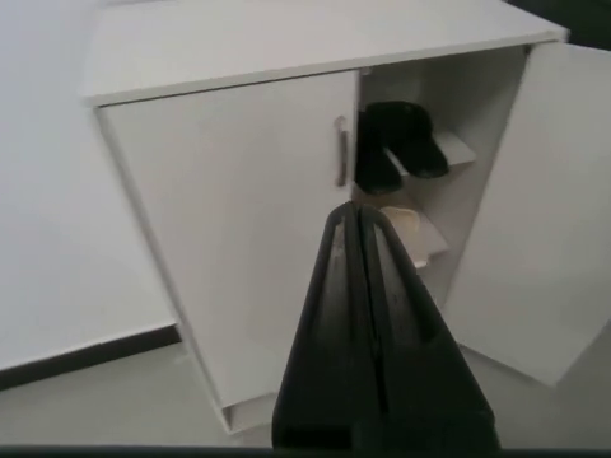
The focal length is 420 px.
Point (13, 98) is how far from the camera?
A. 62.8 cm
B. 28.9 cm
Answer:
A
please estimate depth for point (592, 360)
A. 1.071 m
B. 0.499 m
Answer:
A
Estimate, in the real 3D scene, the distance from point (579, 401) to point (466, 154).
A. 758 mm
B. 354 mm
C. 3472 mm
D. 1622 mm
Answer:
A
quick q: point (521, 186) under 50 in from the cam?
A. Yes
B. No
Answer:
A
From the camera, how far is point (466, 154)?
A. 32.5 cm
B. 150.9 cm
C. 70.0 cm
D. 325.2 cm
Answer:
C
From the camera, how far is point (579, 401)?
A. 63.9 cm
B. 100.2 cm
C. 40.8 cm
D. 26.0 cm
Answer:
B
